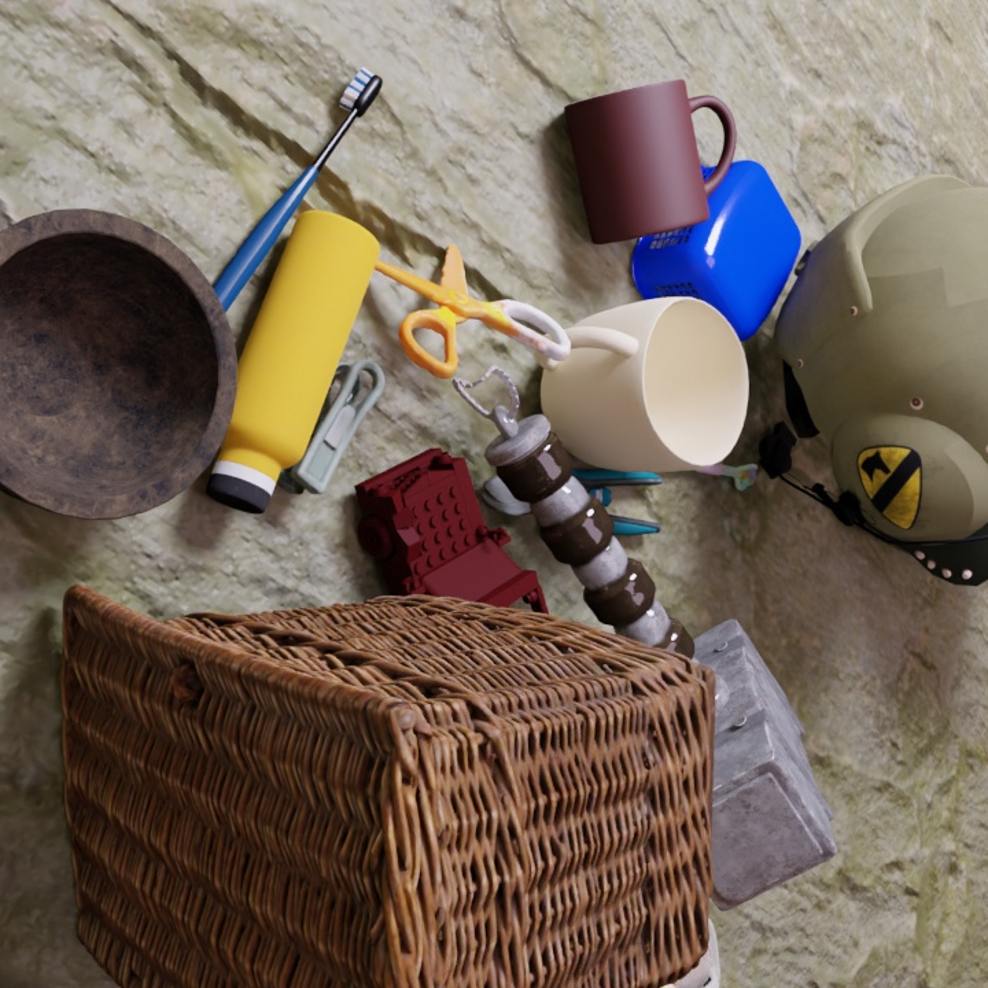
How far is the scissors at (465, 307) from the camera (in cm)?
65.2
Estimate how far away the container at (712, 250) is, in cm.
83.1
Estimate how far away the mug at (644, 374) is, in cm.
72.6
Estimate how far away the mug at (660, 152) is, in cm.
76.0
